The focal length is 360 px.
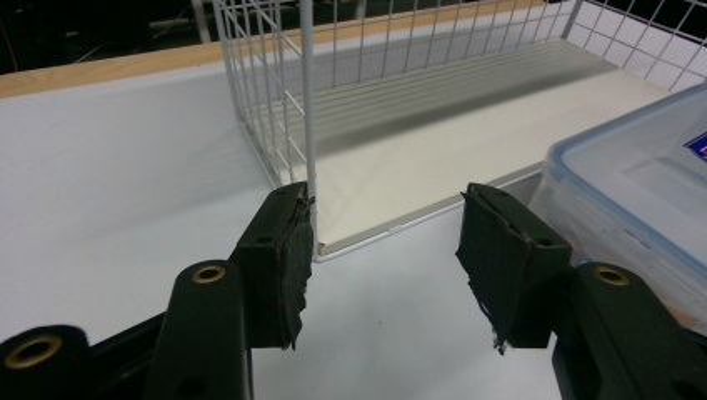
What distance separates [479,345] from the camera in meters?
0.188

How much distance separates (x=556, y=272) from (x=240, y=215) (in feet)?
0.668

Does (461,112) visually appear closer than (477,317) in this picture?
No

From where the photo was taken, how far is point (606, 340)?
0.055m

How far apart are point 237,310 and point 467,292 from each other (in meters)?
0.175

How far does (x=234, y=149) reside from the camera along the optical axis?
0.287 m

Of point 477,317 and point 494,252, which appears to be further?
point 477,317

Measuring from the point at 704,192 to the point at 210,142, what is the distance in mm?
387

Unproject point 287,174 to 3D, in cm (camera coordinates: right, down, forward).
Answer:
(-4.5, -1.8, 24.9)

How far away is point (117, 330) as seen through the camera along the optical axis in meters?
0.185

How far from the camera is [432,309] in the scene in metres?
0.201

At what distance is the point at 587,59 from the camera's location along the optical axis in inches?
15.53

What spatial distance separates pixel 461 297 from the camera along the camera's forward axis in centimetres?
20.7

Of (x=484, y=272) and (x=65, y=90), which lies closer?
(x=484, y=272)

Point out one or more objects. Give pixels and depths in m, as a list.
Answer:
- container (634, 182): 0.280 m

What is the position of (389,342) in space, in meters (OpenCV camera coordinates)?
(0.018, 0.074, 0.187)

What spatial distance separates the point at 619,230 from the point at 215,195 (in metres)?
0.233

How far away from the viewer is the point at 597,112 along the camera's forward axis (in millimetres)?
323
